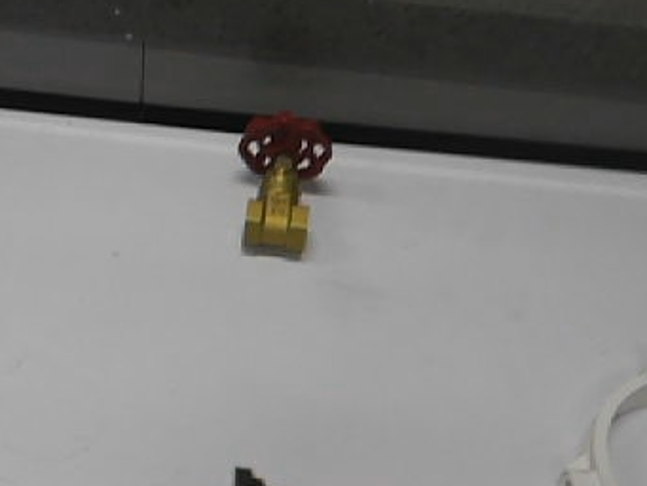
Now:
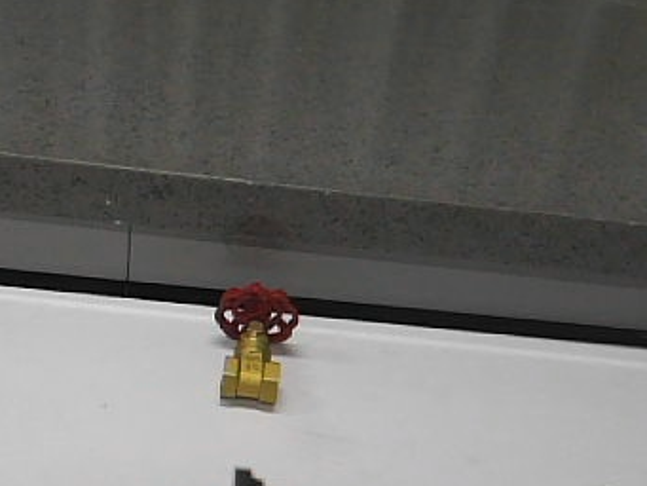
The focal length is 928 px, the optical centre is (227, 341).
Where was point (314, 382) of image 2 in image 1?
[346, 225]
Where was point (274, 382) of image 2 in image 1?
[302, 228]
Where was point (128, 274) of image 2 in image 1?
[142, 95]
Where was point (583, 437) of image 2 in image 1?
[640, 287]
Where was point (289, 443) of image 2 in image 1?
[316, 296]
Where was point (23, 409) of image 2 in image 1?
[29, 256]
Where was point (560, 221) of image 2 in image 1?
[640, 34]
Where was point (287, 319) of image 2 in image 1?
[319, 152]
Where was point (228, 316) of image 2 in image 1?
[253, 148]
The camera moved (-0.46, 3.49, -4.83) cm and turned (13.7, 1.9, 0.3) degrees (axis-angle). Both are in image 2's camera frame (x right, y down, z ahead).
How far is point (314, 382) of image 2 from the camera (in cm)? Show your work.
Same point in image 1: (346, 225)
Lens distortion: small
Without the rotation = (346, 225) rotated by (-13.7, -1.9, -0.3) degrees = (315, 447)
Parallax in y = 447 − 382 = 65 px
Pixels from centre = 447 − 341 = 106 px
Depth = (focal length × move down − pixels from centre × move ahead) ÷ parallax = (928 × 3.49 − 106 × (-4.83)) ÷ 65 = (3238.72 − (-511.98)) ÷ 65 = 3750.7 ÷ 65 = 57.7 cm
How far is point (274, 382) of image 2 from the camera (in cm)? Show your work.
Same point in image 1: (302, 228)
Lens distortion: small
Without the rotation = (302, 228) rotated by (-13.7, -1.9, -0.3) degrees = (271, 451)
Parallax in y = 451 − 382 = 69 px
Pixels from centre = 451 − 341 = 110 px
Depth = (focal length × move down − pixels from centre × move ahead) ÷ parallax = (928 × 3.49 − 110 × (-4.83)) ÷ 69 = (3238.72 − (-531.3)) ÷ 69 = 3770.02 ÷ 69 = 54.6 cm
